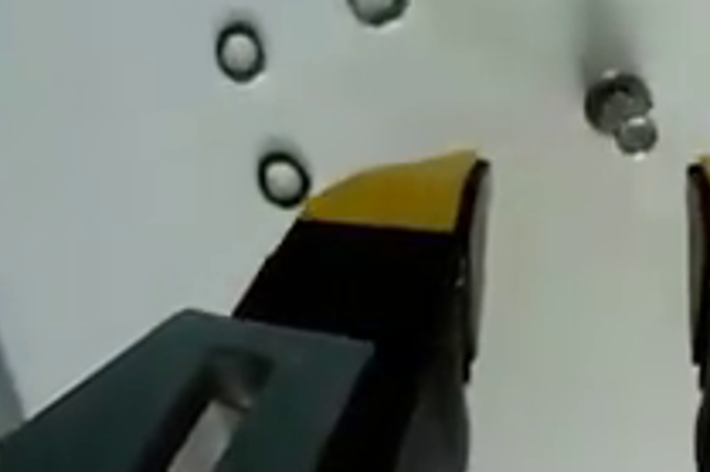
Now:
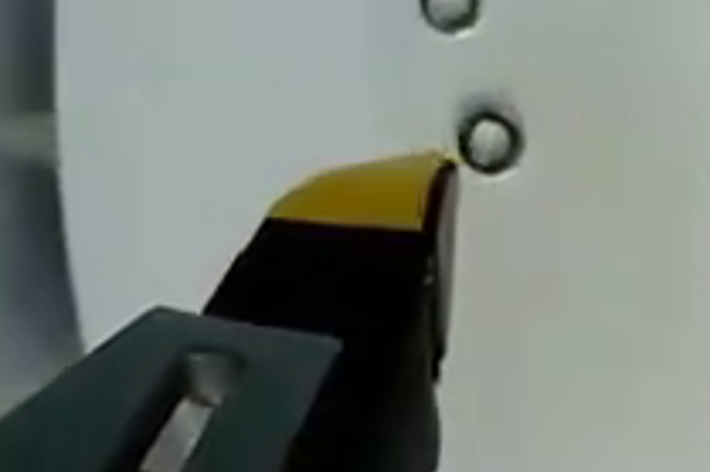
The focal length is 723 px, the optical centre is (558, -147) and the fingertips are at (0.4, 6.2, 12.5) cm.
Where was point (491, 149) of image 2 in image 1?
[285, 186]
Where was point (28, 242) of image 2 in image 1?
out of view
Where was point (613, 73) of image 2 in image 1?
[384, 120]
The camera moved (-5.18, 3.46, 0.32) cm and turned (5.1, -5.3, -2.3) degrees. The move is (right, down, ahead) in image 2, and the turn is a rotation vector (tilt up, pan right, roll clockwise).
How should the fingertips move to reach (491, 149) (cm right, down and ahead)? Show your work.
Match in image 1: (285, 186)
Lens distortion: too large to triangulate
Estimated depth ≈ 18.9 cm
Right of the camera ≈ -1.8 cm
Down from the camera ≈ 8.3 cm
From the fingertips = (right, down, depth) - fingertips = (-1.8, 8.3, 18.9) - (0.4, 6.2, 12.5) = (-2.2, 2.1, 6.4) cm
Between the fingers? no
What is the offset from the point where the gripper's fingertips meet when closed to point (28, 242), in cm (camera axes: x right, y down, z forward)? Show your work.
Match in image 1: out of view, so can't triangulate
Estimated depth ≈ 18.8 cm
Right of the camera ≈ -20.0 cm
Down from the camera ≈ 14.8 cm
From the fingertips = (right, down, depth) - fingertips = (-20.0, 14.8, 18.8) - (0.4, 6.2, 12.5) = (-20.4, 8.6, 6.3) cm
Between the fingers? no
